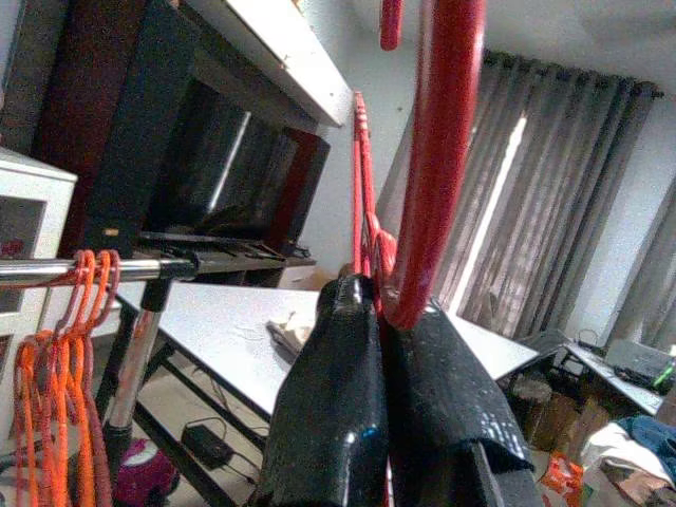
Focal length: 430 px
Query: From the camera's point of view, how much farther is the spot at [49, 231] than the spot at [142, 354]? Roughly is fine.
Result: about 0.69 metres
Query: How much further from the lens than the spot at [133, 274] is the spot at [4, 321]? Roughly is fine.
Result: about 0.67 metres
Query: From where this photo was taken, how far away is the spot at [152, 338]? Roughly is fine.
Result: about 0.45 metres
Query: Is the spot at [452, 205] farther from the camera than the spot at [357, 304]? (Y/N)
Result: N
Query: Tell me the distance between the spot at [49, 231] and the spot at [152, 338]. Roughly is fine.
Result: about 0.91 metres
